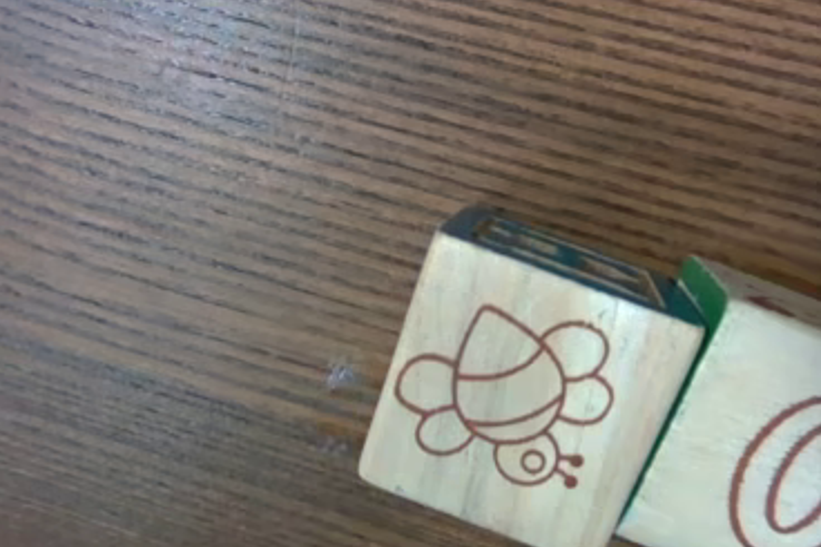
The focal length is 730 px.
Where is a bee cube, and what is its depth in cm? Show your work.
Location: (516, 394)
Endpoints: (401, 336), (654, 435)
Apparent size = sqrt((654 - 401)^2 + (435 - 336)^2) = 272 px
True size: about 2.9 cm
Depth = focal length * true size / apparent size = 730 * 2.9 / 272 = 7.8 cm
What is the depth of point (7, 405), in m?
0.124
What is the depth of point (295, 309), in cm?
11.1
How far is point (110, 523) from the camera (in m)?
0.127
